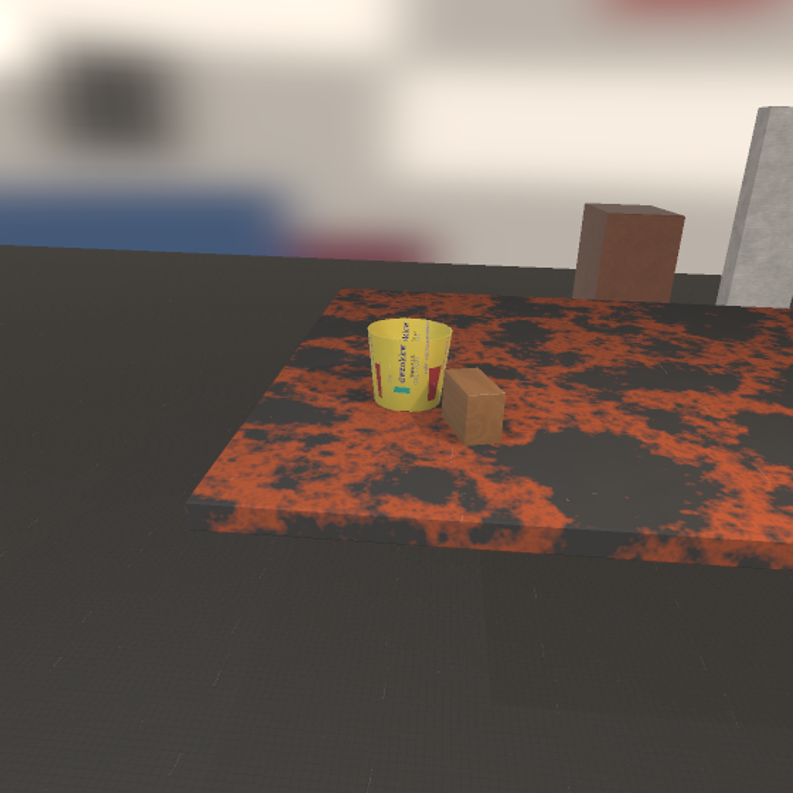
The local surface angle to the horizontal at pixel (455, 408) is 90 deg.
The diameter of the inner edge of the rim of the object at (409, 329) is 9.6 cm.
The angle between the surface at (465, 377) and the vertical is 89 deg.
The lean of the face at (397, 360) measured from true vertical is 6 deg.
